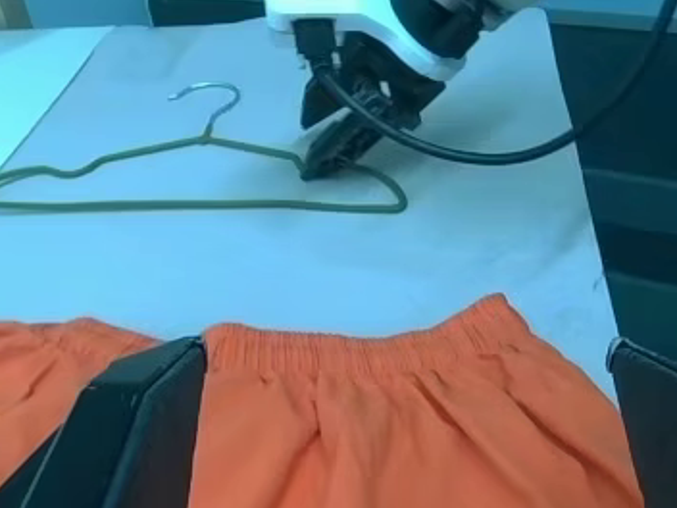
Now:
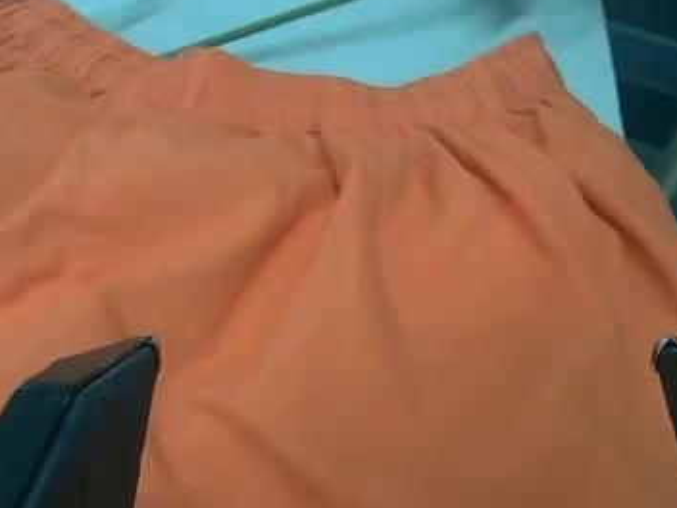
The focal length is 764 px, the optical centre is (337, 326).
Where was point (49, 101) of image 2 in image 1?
hidden
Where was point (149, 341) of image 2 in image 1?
on the gripper
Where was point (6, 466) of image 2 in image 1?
on the gripper
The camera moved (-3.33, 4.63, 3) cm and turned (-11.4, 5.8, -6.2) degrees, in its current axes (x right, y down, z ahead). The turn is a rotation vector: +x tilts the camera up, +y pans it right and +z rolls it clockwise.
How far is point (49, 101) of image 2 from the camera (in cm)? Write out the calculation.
Same point in image 1: hidden, so can't triangulate
Depth ~ 28.6 cm
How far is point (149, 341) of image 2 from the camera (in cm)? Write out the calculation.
Same point in image 1: it moves with the camera, so can't triangulate
Depth ~ 10.4 cm
